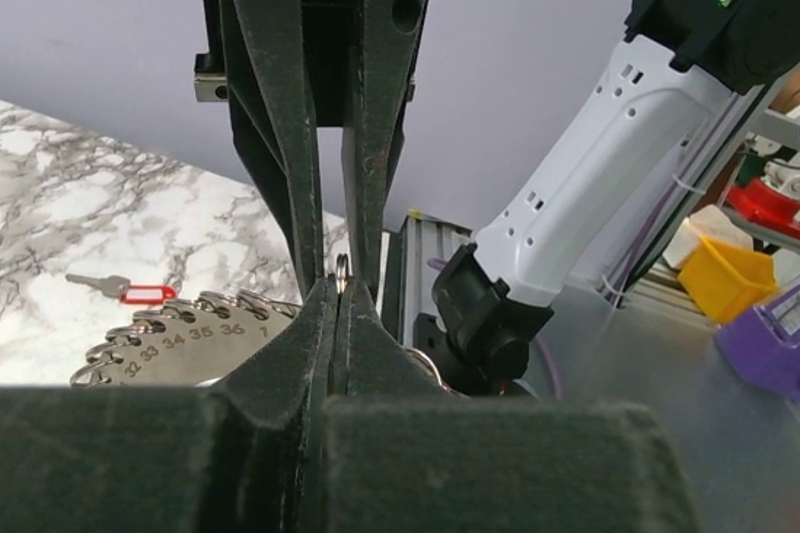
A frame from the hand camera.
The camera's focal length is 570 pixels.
### lateral offset of the silver key seen at <111, 286> from the gripper fingers?
A. right by 0.217 metres
B. left by 0.217 metres
B. left by 0.217 metres

### How far in front of the end effector tip, along its axis, is the silver key seen at <111, 286>?
A. 0.276 metres
B. 0.197 metres
B. 0.197 metres

